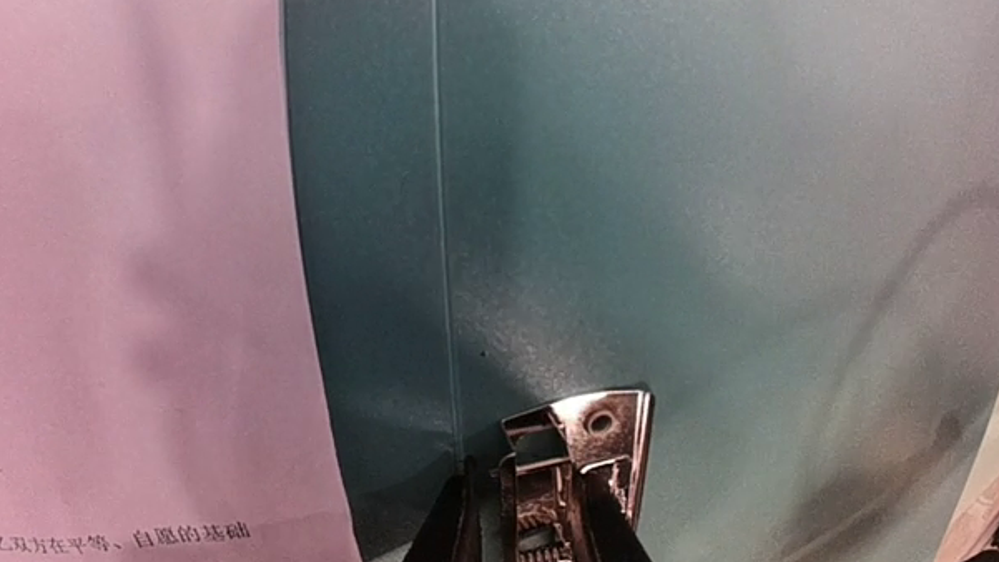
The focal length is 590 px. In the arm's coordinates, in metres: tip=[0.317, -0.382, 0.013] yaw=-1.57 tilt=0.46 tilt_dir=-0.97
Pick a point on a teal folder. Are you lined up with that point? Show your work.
Teal folder: at (682, 137)
Where the gripper would land: (517, 486)
Gap right in the picture: about 0.032 m
Gap up in the picture: about 0.060 m
Picture right, in the arm's axes = (cos(yaw), sin(yaw)) = (cos(-1.57), sin(-1.57)) = (0.001, -1.000)
Picture up, in the arm's axes = (-sin(yaw), cos(yaw)) = (1.000, 0.001)
Move = gap right * picture right + gap up * picture up = 0.032 * (0.001, -1.000) + 0.060 * (1.000, 0.001) = (0.060, -0.032) m
New position = tip + move = (0.317, -0.382) + (0.060, -0.032) = (0.377, -0.414) m
Distance to move = sqrt(0.060^2 + (-0.032)^2) = 0.068 m
Lined up (within 0.02 m)? 0.068 >= 0.02, so no
